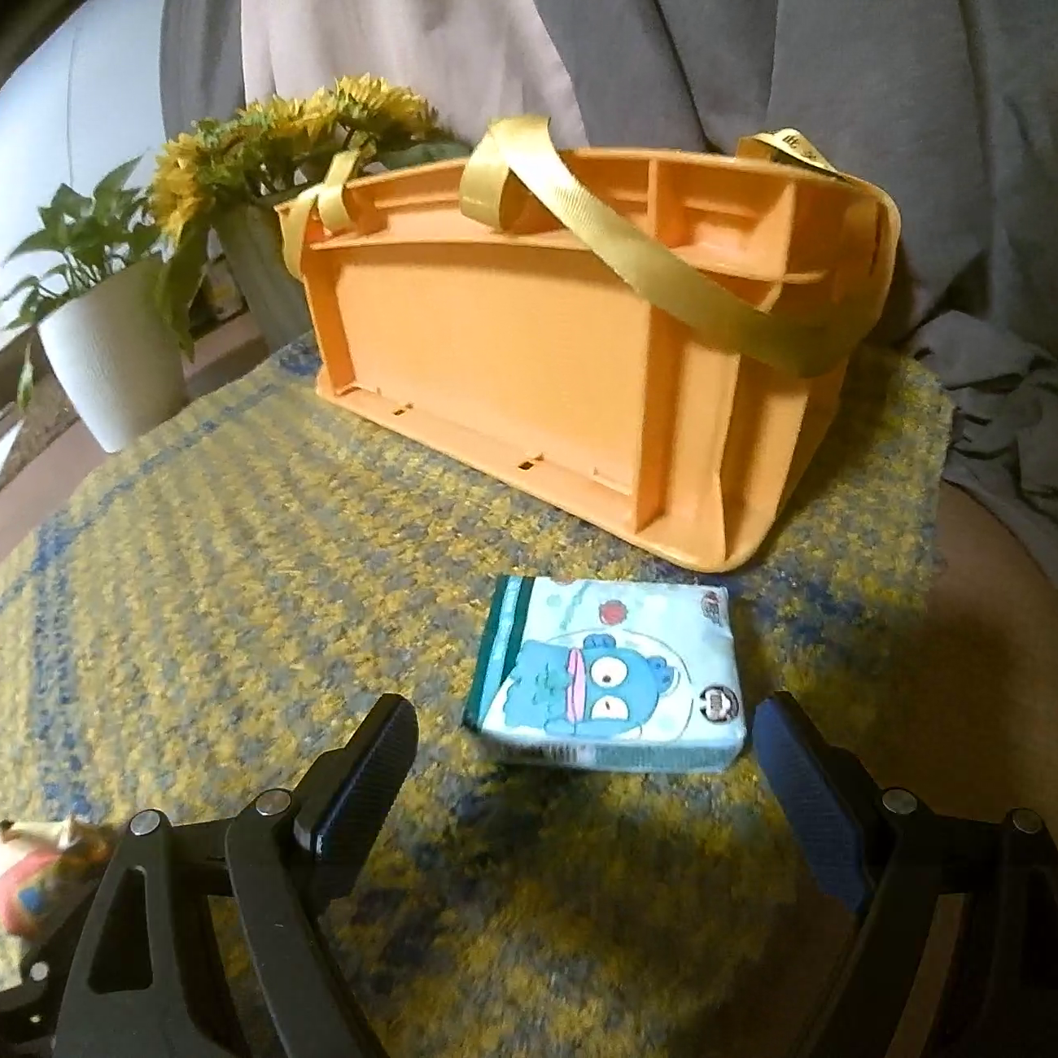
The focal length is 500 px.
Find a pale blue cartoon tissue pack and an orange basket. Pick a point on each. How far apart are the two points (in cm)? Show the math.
Pale blue cartoon tissue pack: at (592, 674), depth ≈ 12.6 cm
Orange basket: at (665, 405), depth ≈ 15.2 cm
Gap in the image plane ≈ 8.1 cm
Depth gap = 15.2 − 12.6 = 2.6 cm
Straight-line distance = √(gap in the image plane² + depth gap²) = √(8.1² + 2.6²) = 8.5 cm
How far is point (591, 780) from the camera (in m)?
0.131
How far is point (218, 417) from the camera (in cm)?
29.7
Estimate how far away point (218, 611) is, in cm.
17.1
